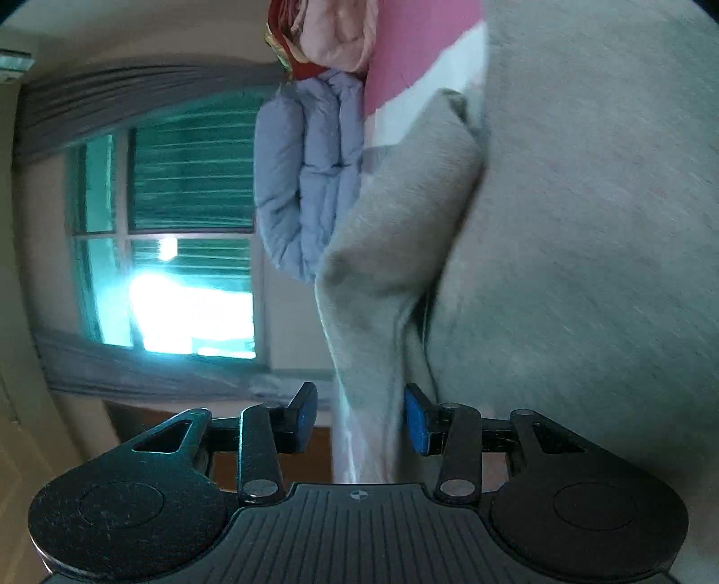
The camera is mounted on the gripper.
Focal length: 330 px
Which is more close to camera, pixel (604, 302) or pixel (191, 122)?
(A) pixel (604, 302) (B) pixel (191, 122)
A

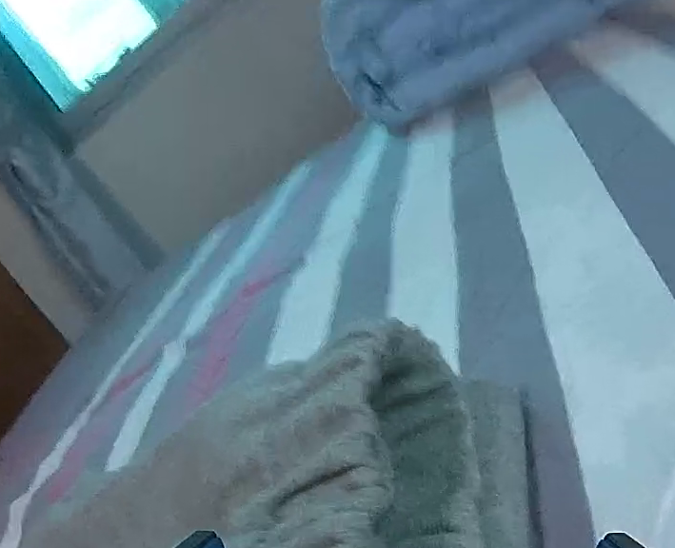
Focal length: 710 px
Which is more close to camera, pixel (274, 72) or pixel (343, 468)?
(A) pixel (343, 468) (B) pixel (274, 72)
A

